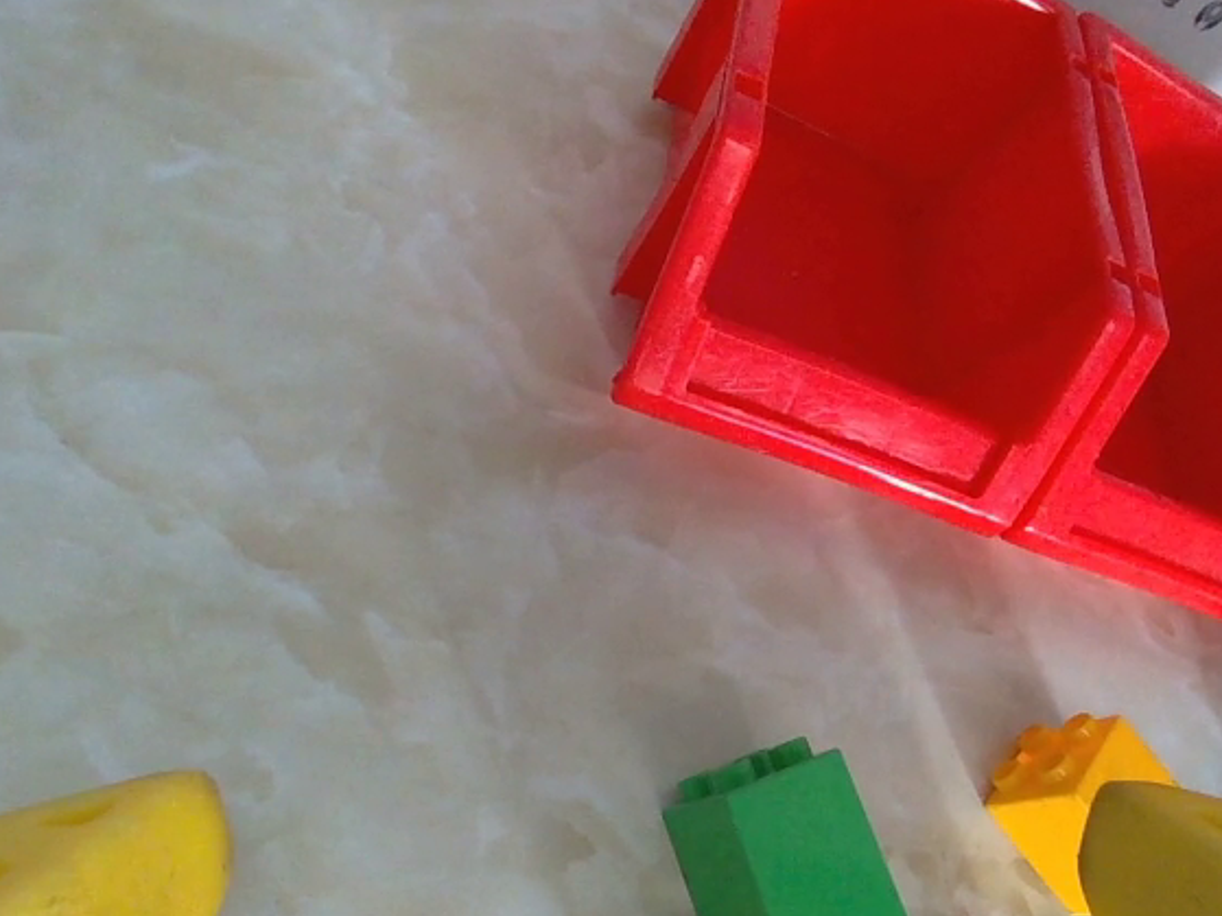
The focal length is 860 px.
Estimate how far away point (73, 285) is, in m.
0.19
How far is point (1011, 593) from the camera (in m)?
0.28
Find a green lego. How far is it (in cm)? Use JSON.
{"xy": [783, 862], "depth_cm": 17.3}
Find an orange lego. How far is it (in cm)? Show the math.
Position in the image: (1074, 781)
Opposite edges: (1029, 860), (1121, 720)
Apparent size = √((1121 - 1029)² + (860 - 720)²) = 168 px
True size ≈ 4.6 cm
Distance = focal length × true size / apparent size = 860 × 4.6 / 168 = 23.5 cm
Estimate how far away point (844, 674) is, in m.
0.24
